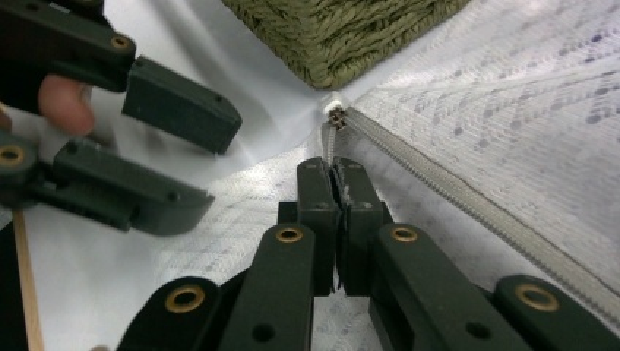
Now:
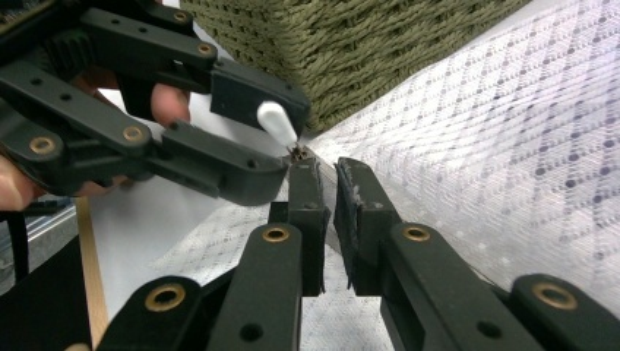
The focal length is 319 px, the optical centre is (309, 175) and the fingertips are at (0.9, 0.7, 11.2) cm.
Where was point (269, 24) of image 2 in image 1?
out of view
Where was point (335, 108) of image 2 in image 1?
[349, 56]
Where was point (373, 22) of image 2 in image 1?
out of view
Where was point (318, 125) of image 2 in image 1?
[325, 77]
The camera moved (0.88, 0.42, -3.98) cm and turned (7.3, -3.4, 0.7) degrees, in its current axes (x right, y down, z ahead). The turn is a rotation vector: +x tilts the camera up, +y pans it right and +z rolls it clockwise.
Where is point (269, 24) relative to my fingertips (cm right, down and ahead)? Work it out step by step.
Same point in image 1: out of view, so can't triangulate
Depth ≈ 14.0 cm
Right of the camera = (x − centre x) × depth ÷ focal length = (269 − 309) × 14.0 ÷ 319 = -1.8 cm
Down from the camera = (y − centre y) × depth ÷ focal length = (24 − 175) × 14.0 ÷ 319 = -6.6 cm
From the fingertips = (right, down, depth) − fingertips = (-1.8, -6.6, 14.0) − (0.9, 0.7, 11.2) = (-2.7, -7.3, 2.8) cm
Would closing now pinch that exact spot? no
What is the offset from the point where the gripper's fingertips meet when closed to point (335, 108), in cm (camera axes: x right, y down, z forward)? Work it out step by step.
Same point in image 1: (349, 56)
Lens distortion: small
With the camera's turn undone = (349, 56) rotated by (-7.3, 3.4, -0.7) degrees = (365, 99)
Shift in x = 365 − 335 = 30 px
Pixels from centre = 365 − 309 = 56 px
Depth = (focal length × move right − pixels from centre × move ahead) ÷ shift = (319 × 0.88 − 56 × (-3.98)) ÷ 30 = (280.72 − (-222.88)) ÷ 30 = 503.6 ÷ 30 = 16.8 cm
Right of the camera = (x − centre x) × depth ÷ focal length = (335 − 309) × 16.8 ÷ 319 = 1.4 cm
Down from the camera = (y − centre y) × depth ÷ focal length = (108 − 175) × 16.8 ÷ 319 = -3.5 cm
From the fingertips = (right, down, depth) − fingertips = (1.4, -3.5, 16.8) − (0.9, 0.7, 11.2) = (0.5, -4.2, 5.6) cm
Would closing now pinch that exact spot? no
